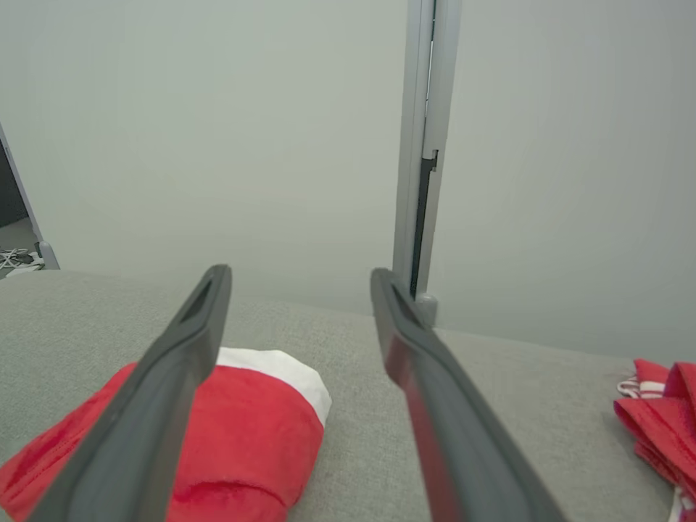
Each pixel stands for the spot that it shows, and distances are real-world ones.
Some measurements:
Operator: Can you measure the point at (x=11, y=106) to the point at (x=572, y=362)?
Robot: That's roughly 119.3 centimetres.
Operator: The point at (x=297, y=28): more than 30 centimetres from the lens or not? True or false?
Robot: True
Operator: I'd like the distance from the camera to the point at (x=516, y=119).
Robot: Close to 52.8 centimetres.
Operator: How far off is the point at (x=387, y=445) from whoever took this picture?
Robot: It's 25.6 centimetres away.
